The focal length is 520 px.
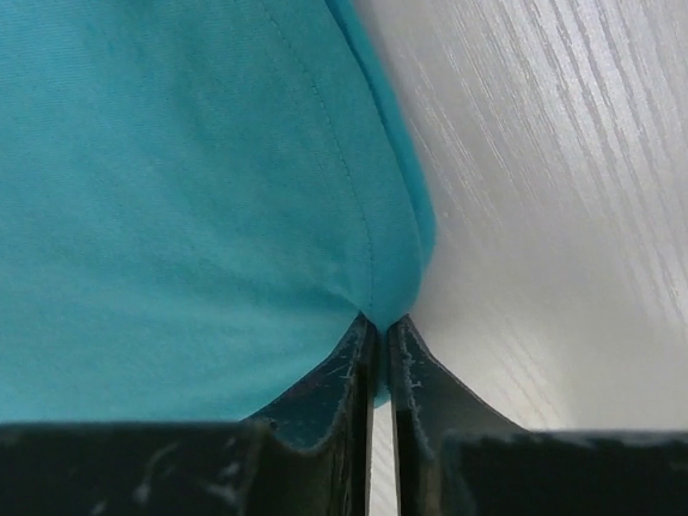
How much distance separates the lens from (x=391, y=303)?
143 mm

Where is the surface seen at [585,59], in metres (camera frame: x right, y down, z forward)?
(0.054, -0.044, 0.110)

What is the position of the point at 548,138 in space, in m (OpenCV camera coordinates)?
(0.049, -0.029, 0.119)

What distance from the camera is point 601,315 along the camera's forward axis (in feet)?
0.458

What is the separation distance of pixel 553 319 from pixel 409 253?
4.7 centimetres

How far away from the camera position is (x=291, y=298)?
0.480 ft

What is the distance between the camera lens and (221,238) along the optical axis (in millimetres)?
140

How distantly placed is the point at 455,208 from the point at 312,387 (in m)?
0.062

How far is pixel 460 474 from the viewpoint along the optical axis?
0.033 m

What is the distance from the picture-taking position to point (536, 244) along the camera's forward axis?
0.132m

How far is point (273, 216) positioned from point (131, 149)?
0.038m

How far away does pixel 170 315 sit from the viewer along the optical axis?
156mm

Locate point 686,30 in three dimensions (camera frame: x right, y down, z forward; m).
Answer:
(0.074, -0.049, 0.104)

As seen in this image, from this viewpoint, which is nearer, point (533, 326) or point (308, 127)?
point (308, 127)

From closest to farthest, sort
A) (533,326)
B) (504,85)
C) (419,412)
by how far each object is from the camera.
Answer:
1. (419,412)
2. (504,85)
3. (533,326)

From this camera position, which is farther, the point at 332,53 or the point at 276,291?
the point at 276,291

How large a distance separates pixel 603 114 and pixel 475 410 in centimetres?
7.8

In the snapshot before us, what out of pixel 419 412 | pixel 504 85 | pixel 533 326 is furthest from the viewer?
pixel 533 326

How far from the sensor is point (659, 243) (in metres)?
0.127

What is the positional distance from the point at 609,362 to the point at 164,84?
0.142 metres

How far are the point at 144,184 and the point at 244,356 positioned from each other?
5.8cm

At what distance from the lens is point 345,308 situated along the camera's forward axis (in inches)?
5.76
